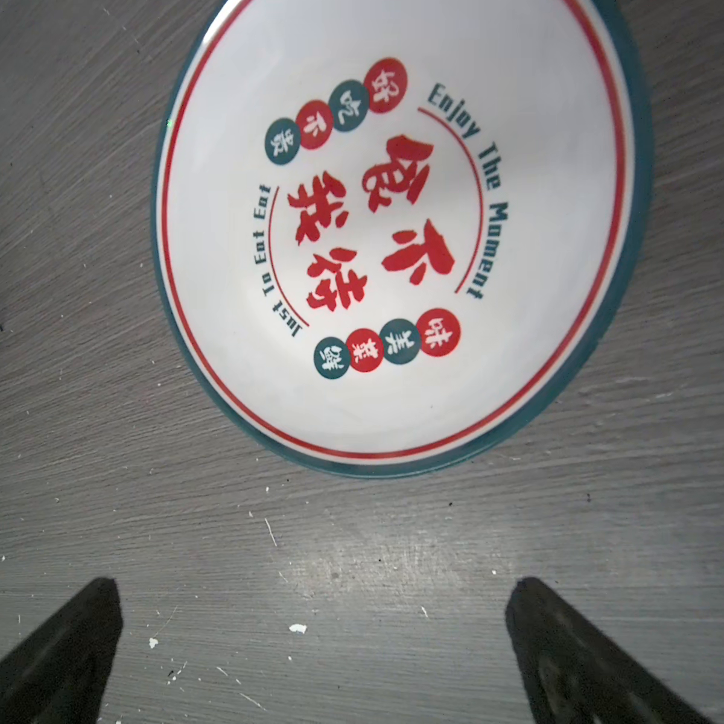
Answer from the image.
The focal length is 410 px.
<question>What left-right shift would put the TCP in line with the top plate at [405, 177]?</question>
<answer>Approximately 1.3 in right.</answer>
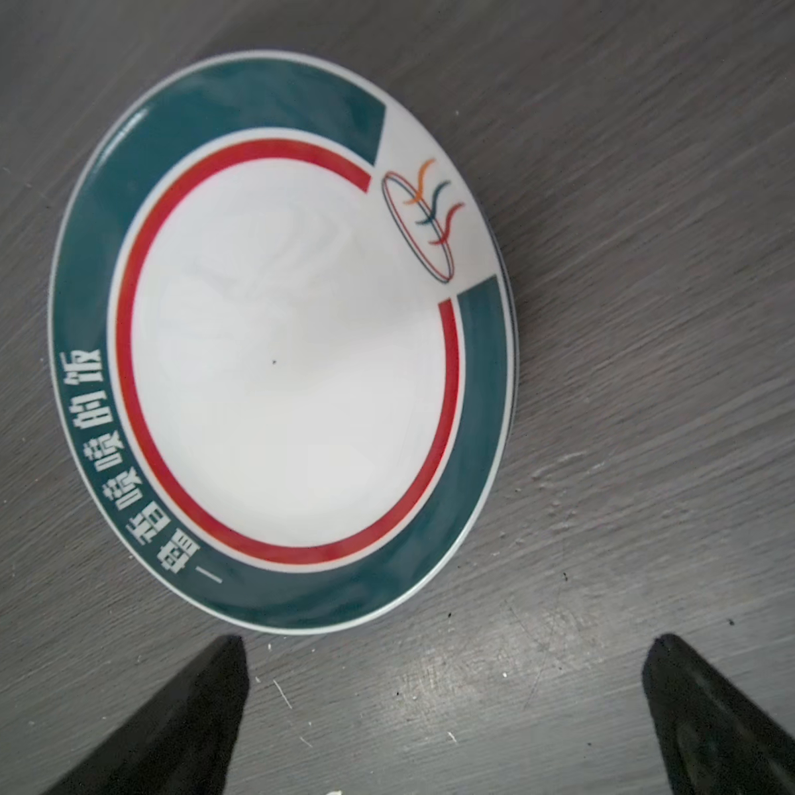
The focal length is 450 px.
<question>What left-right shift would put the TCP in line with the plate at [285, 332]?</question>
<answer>Approximately 2.8 in left.</answer>
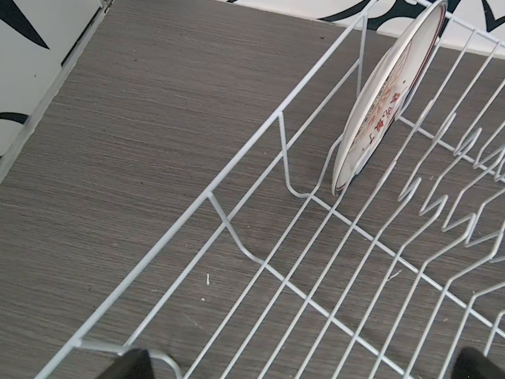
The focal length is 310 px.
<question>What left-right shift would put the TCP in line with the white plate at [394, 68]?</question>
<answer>Approximately 2.7 in right.</answer>
